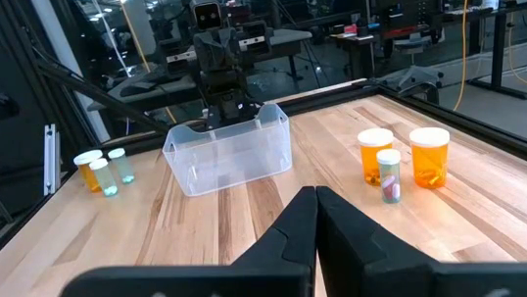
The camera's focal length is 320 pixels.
(1) Given the gripper's current pointing direction, how far ahead of the fingertips is the white cap at (431, 137)?
Solution: 10.3 inches.
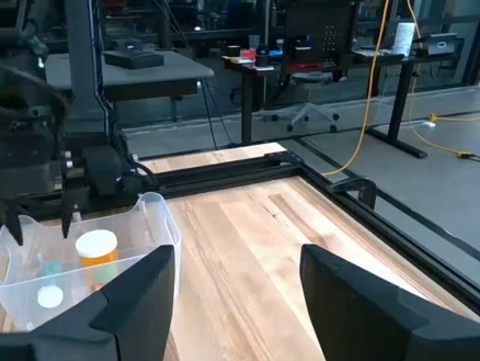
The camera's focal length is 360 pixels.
(2) Given the gripper's current pointing direction, how far ahead of the fingertips is the white round cap at (95, 245)?
Solution: 10.1 inches.
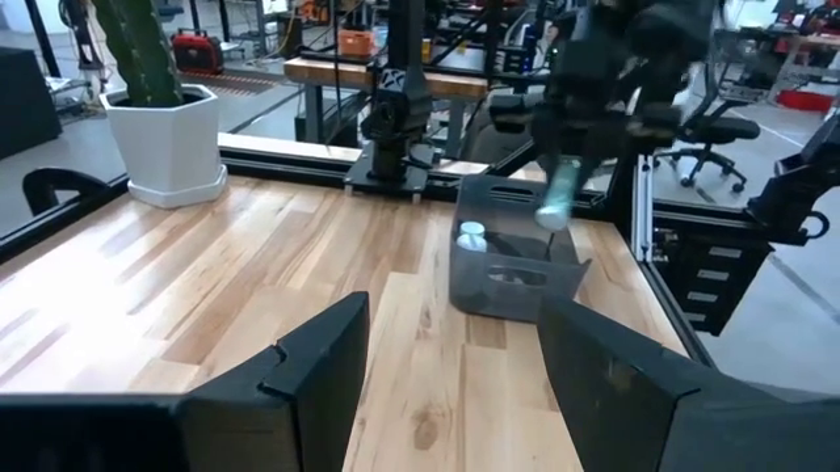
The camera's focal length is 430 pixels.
(3) Given the gripper's current pointing direction, how far ahead of the fingertips is the grey bin at (529, 269)?
Solution: 10.9 inches.
